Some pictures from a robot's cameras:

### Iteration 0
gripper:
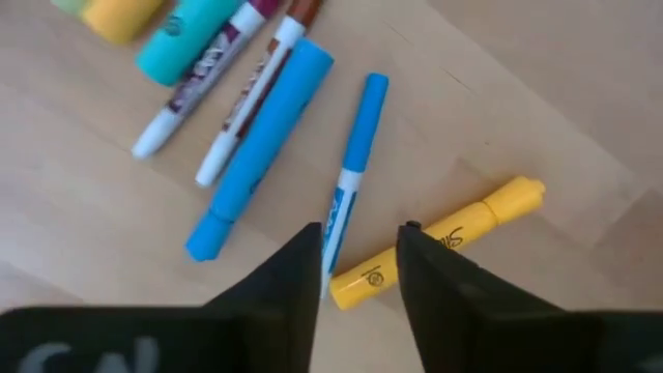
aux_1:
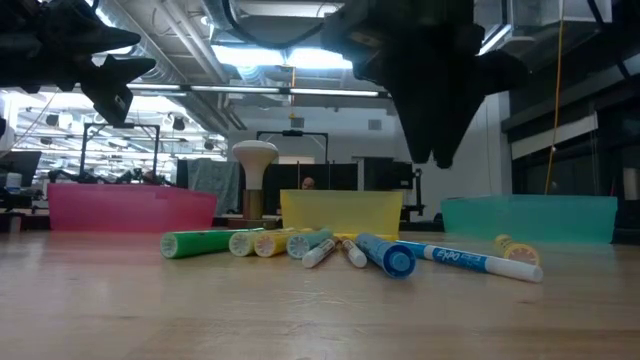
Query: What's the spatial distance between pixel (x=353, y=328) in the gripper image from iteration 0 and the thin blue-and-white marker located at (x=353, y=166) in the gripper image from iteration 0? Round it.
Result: 0.11 m
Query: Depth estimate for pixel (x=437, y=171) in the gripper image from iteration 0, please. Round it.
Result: 0.18 m

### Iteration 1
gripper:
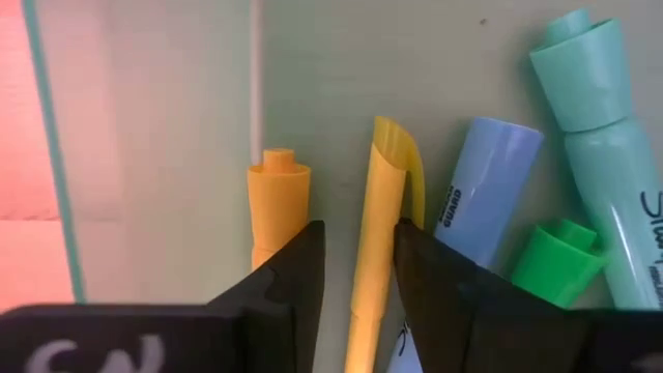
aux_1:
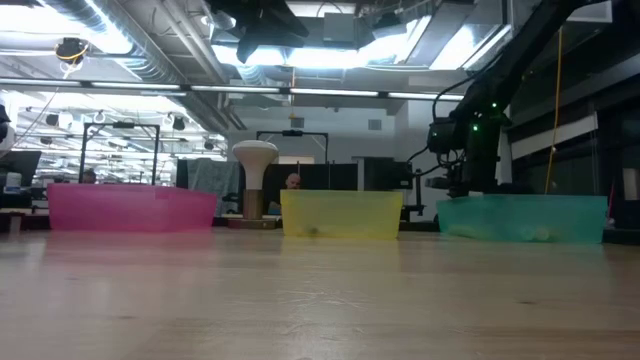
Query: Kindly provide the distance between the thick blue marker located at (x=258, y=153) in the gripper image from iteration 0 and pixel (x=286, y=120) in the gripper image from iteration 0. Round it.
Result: 0.02 m
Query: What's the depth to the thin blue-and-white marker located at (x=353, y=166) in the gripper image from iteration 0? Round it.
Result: 0.17 m
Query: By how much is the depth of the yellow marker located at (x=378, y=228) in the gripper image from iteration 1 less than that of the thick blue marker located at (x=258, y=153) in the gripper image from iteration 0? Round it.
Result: 0.06 m
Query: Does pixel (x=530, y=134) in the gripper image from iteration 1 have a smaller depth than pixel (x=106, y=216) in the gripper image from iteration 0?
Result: yes
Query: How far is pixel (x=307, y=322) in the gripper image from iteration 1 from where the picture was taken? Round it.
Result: 0.07 m
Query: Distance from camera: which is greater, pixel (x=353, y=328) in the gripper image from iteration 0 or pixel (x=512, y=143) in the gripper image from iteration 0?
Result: pixel (x=353, y=328) in the gripper image from iteration 0
